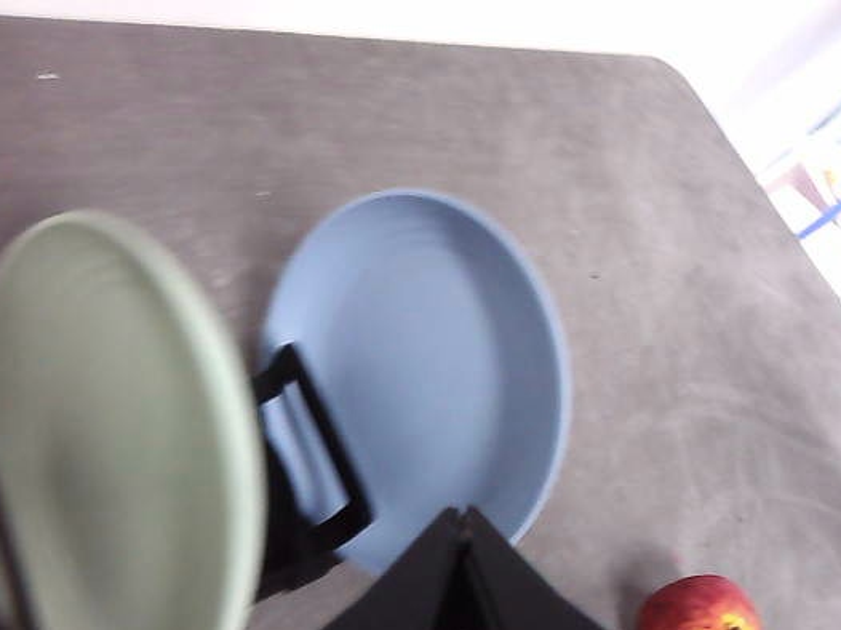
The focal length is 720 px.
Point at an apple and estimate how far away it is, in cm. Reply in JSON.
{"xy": [702, 622], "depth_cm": 44.3}
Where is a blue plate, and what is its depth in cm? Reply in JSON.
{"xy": [414, 360], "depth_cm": 39.7}
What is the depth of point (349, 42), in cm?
66.5
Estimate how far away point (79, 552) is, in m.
0.316
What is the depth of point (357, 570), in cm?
43.4
